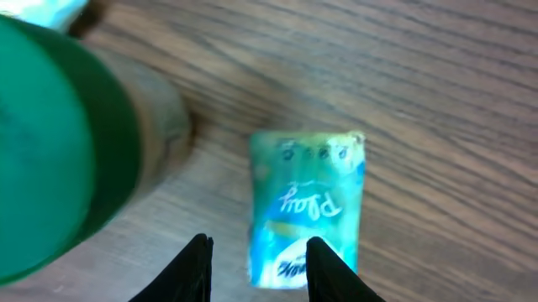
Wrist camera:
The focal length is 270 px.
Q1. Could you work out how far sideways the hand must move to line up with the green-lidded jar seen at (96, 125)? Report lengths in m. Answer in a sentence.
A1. The left/right displacement of the green-lidded jar seen at (96, 125) relative to the tool tip is 0.040 m left.

